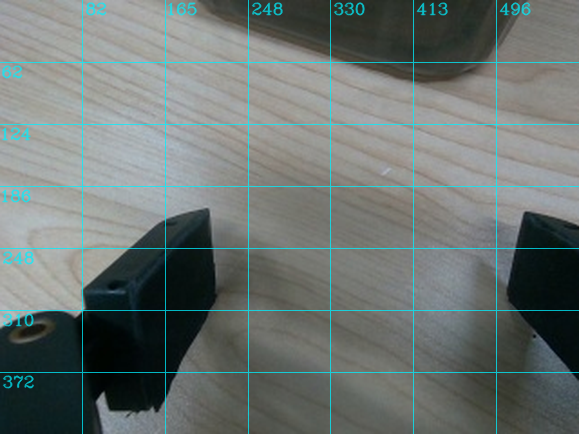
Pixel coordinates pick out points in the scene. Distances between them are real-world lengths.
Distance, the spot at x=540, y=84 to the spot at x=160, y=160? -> 13.1 cm
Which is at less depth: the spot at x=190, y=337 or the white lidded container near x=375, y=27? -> the spot at x=190, y=337
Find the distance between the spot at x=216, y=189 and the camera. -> 11.9 cm
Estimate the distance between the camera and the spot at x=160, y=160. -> 12.6 cm
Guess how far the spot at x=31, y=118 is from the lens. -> 13.8 cm
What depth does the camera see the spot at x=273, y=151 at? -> 12.4 cm
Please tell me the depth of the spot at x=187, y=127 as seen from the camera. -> 13.1 cm
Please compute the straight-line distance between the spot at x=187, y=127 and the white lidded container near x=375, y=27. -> 7.2 cm
